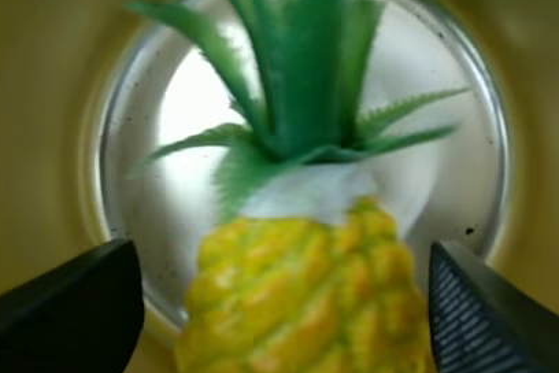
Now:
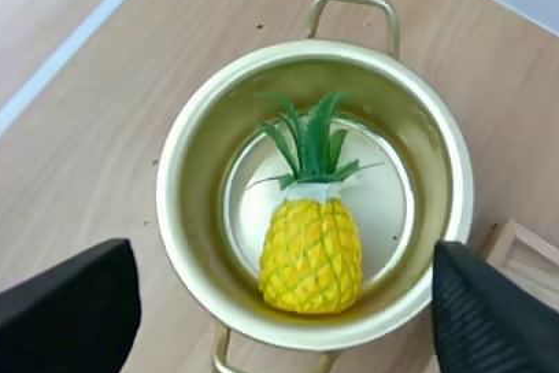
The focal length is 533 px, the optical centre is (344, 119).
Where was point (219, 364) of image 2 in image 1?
out of view
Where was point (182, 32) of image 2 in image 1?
out of view
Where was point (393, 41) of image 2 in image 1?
out of view
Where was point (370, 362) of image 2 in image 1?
out of view
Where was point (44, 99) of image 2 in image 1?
out of view
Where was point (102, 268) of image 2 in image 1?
on the gripper
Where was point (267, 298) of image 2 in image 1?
out of view
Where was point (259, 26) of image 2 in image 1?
out of view
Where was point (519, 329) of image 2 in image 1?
on the gripper
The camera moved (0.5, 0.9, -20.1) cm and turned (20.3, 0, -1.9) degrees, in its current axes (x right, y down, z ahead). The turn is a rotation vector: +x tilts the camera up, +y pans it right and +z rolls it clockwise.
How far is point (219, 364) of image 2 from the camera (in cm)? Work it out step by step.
Match in image 1: out of view, so can't triangulate
Depth by eye ≈ 23.3 cm
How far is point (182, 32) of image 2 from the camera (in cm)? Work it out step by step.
Match in image 1: out of view, so can't triangulate
Depth by eye ≈ 38.5 cm
